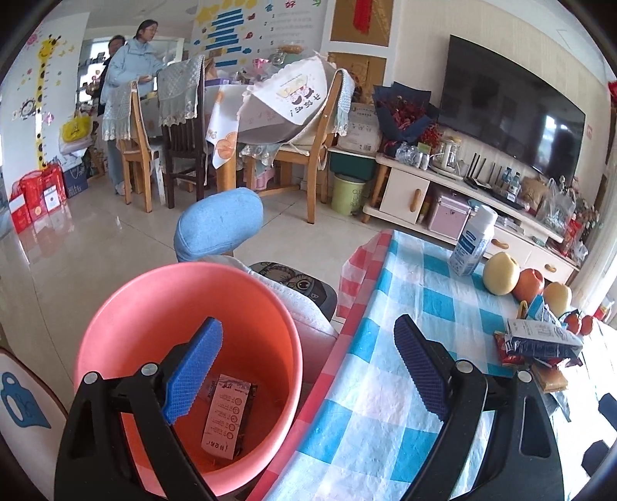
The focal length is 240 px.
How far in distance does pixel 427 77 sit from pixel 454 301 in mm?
1538

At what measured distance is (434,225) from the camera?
125.7 cm

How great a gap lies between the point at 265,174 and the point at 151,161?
2.731ft

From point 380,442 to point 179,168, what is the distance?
65.87 inches

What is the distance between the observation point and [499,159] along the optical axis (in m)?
1.143

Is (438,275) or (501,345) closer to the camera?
(501,345)

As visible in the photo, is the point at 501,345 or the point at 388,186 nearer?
the point at 501,345

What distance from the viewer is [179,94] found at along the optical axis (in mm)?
827

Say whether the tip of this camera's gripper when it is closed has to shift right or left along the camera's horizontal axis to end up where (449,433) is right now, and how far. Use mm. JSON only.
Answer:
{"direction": "right", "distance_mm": 36}

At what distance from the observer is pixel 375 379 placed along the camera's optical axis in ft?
0.685

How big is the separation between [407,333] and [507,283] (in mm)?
380

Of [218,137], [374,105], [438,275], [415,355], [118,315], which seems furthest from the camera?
[374,105]

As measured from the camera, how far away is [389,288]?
1.061 feet

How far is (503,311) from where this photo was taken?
31.0cm

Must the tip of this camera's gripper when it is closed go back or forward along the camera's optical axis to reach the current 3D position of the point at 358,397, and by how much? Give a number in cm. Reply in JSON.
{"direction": "forward", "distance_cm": 5.9}

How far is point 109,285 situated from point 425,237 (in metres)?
1.755

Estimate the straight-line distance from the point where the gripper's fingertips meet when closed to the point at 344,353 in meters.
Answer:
0.126

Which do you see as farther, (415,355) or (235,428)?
(235,428)

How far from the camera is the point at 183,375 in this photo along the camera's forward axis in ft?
0.225

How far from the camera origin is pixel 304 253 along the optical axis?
1.179 meters

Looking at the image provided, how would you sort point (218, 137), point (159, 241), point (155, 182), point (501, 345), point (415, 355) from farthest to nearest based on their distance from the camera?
1. point (155, 182)
2. point (159, 241)
3. point (218, 137)
4. point (501, 345)
5. point (415, 355)

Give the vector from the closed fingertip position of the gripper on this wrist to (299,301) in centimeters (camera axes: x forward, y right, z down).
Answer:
(14.0, -1.2, 1.8)

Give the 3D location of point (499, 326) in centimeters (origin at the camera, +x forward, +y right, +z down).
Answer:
(28.0, 30.7, 11.5)

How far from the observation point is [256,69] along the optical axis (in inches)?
40.52

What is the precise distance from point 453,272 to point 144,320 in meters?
0.490

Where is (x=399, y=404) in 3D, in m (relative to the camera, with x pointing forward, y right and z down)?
(0.186, 0.087, 0.146)

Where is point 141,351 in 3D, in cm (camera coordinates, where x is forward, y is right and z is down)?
(20.1, -18.9, 10.8)
